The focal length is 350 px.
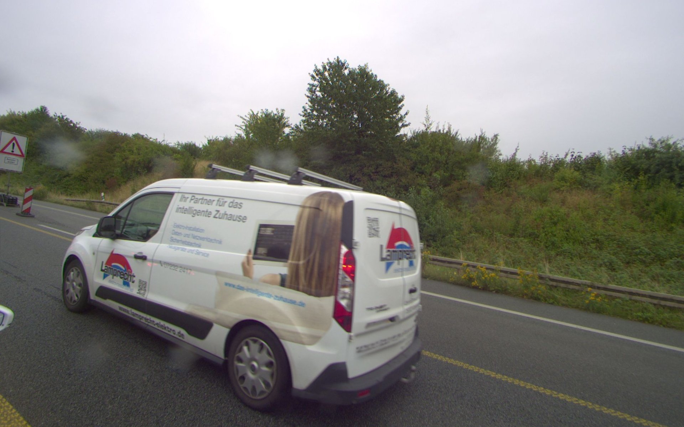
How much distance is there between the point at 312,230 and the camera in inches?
103

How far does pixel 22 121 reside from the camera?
55784 millimetres

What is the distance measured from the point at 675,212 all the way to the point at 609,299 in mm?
8263

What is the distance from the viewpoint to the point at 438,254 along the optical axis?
3.50 m

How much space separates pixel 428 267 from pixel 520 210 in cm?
1667

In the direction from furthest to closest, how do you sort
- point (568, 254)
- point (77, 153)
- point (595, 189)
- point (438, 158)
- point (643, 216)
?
1. point (77, 153)
2. point (438, 158)
3. point (595, 189)
4. point (643, 216)
5. point (568, 254)

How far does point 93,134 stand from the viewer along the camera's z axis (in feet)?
151

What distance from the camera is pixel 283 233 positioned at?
2730mm

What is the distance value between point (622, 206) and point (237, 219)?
1925cm

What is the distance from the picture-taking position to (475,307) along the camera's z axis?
8008 millimetres

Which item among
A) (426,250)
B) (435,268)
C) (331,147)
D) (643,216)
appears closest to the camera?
(426,250)

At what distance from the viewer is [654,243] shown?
13.4 metres

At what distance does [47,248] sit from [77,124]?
52.2m

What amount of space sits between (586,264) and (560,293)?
441 centimetres

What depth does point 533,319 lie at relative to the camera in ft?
24.6

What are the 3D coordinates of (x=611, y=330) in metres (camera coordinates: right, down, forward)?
(5.64, 2.18, 7.40)

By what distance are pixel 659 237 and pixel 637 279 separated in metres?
3.22

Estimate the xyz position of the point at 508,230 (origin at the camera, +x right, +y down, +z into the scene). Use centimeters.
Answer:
(765, 34, 1629)

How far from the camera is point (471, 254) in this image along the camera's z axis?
14657mm

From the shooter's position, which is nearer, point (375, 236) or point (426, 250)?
point (375, 236)

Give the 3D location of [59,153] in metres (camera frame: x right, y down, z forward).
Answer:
(-36.07, -8.51, 44.69)

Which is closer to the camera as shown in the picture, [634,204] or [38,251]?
[38,251]

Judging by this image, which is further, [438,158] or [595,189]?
[438,158]
